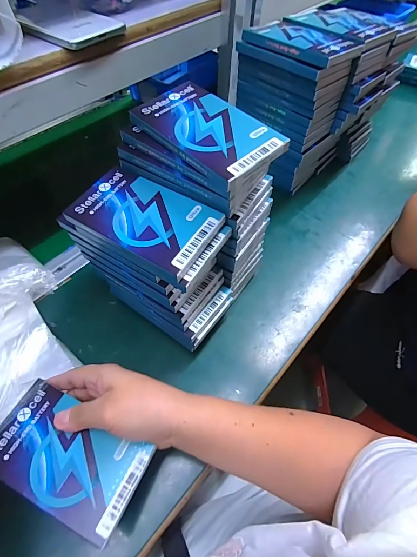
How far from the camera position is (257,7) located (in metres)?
0.42

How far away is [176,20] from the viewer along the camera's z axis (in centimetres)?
38.5

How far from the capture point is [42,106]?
32.1 cm

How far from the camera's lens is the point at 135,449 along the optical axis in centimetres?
26.8

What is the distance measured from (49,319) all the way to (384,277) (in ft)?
2.55

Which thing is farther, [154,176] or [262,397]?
[262,397]

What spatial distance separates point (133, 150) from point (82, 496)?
307 millimetres

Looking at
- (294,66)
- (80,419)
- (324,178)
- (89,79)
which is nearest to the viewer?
(80,419)

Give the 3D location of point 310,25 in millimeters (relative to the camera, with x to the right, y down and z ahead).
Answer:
(137, -338, 414)

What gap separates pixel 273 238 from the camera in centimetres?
48.6

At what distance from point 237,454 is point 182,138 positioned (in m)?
0.28

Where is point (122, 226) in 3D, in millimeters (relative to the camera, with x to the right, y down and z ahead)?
(-78, -47, 281)

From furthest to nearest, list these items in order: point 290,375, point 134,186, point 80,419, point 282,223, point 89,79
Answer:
1. point 290,375
2. point 282,223
3. point 89,79
4. point 134,186
5. point 80,419

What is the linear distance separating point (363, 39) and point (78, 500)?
0.57m

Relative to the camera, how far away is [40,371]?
344 millimetres

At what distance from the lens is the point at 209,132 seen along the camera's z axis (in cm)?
27.3

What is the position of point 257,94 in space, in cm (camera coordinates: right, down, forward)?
(7.3, -27.2, 45.9)

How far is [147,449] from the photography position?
266 millimetres

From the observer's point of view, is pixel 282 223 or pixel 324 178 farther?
pixel 324 178

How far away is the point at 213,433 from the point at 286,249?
0.30 meters

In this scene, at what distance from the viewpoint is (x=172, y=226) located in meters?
0.28

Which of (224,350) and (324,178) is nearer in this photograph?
(224,350)

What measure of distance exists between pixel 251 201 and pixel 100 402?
0.23 metres
